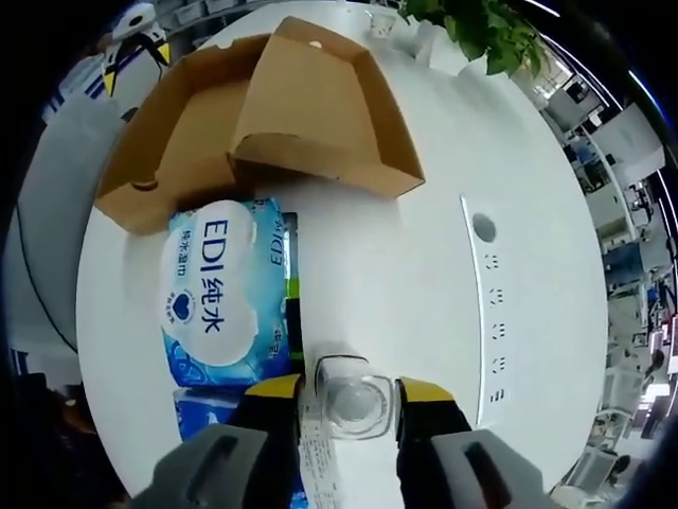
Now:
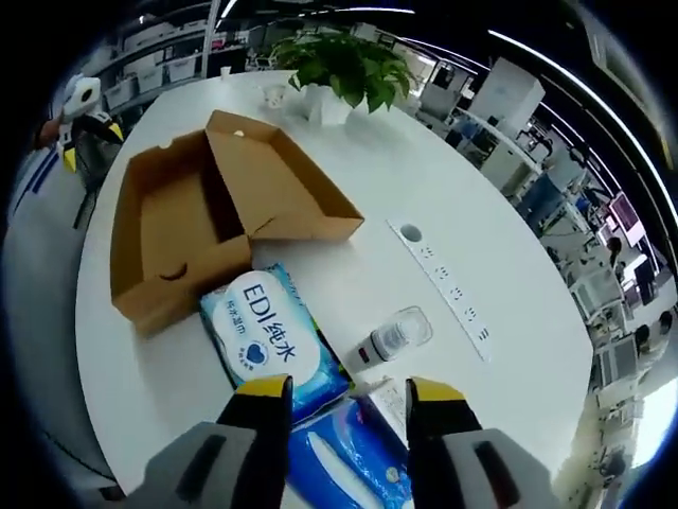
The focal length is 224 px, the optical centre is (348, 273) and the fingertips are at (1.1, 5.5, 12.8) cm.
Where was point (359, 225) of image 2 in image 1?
[416, 186]
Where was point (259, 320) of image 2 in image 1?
[202, 268]
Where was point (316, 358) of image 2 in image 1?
[245, 346]
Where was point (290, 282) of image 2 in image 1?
[280, 229]
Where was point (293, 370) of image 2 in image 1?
[210, 348]
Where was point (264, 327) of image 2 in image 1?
[203, 278]
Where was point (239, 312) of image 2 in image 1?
[189, 248]
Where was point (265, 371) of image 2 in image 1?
[184, 333]
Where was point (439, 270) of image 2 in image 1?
[494, 292]
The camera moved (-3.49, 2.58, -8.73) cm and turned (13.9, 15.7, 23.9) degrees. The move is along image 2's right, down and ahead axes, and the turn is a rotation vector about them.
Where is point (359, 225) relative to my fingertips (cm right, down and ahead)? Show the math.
In image 1: (416, 186)
Lens distortion: small
Without the rotation = (416, 186) rotated by (-13.9, -15.7, -23.9) degrees = (325, 239)
Shift in x = 325 - 359 = -34 px
Pixels from centre = 325 - 348 = -23 px
Depth = (focal length * move right - pixels from centre * move ahead) / shift = (224 * (-3.49) - (-23) * (-8.73)) / (-34) = (-781.76 - 200.79) / (-34) = -982.55 / (-34) = 28.9 cm
Right of the camera = (x - centre x) * depth / focal length = (359 - 348) * 28.9 / 224 = 1.4 cm
Down from the camera = (y - centre y) * depth / focal length = (225 - 273) * 28.9 / 224 = -6.2 cm
Offset = (right, down, depth) - fingertips = (1.4, -6.2, 28.9) - (1.1, 5.5, 12.8) = (0.3, -11.7, 16.1) cm
If I closed now, would that point be between the fingertips? no
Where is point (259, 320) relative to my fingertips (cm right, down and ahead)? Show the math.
In image 1: (202, 268)
Lens distortion: too large to triangulate
Depth by eye ≈ 17.2 cm
Right of the camera ≈ -7.4 cm
Down from the camera ≈ 3.9 cm
Offset = (right, down, depth) - fingertips = (-7.4, 3.9, 17.2) - (1.1, 5.5, 12.8) = (-8.5, -1.6, 4.4) cm
If I closed now, would that point be between the fingertips? no
